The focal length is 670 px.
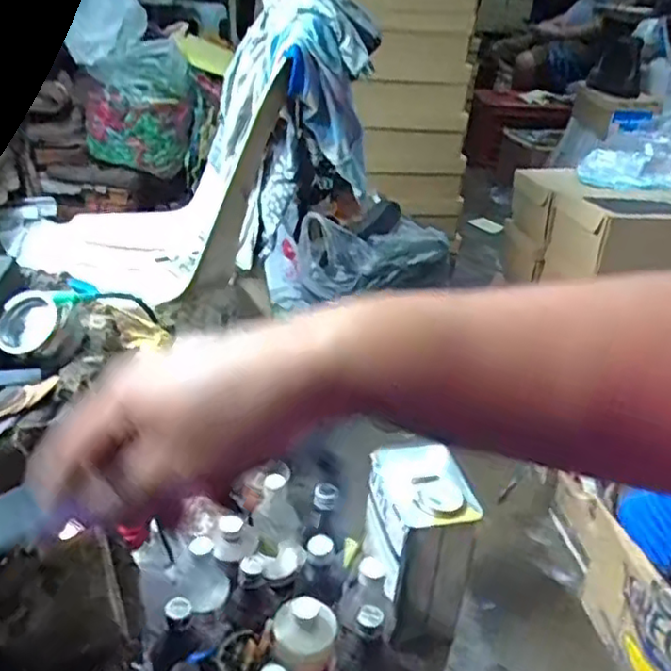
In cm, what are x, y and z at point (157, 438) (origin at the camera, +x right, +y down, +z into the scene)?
(-6.9, 4.0, 26.4)

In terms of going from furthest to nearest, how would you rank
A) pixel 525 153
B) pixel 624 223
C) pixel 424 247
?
pixel 525 153
pixel 424 247
pixel 624 223

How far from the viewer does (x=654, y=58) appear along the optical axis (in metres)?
2.21

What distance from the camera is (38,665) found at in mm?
531

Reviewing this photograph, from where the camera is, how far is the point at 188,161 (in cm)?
176.8

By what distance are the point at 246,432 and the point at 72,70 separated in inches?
67.88

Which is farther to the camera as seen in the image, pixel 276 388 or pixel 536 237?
pixel 536 237

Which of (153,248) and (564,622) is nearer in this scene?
(564,622)

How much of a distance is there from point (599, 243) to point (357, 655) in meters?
0.68

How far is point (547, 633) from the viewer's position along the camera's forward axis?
992mm

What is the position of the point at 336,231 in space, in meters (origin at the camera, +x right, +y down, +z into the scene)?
(0.003, -0.251, 1.626)

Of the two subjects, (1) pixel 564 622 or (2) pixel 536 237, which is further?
(2) pixel 536 237

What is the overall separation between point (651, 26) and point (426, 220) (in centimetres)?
115.8

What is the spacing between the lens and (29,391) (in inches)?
17.51

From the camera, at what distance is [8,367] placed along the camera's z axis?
47.8 centimetres

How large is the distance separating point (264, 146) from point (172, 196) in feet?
3.29

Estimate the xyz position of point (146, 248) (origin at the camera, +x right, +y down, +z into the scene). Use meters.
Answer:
(-0.325, -0.150, 1.161)

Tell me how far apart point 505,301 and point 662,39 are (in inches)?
94.95

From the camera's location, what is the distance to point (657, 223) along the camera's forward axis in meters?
0.99

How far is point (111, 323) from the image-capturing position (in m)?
0.52

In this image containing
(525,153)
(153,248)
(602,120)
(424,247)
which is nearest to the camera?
(153,248)

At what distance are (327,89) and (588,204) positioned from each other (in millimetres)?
433

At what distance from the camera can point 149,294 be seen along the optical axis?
1043mm
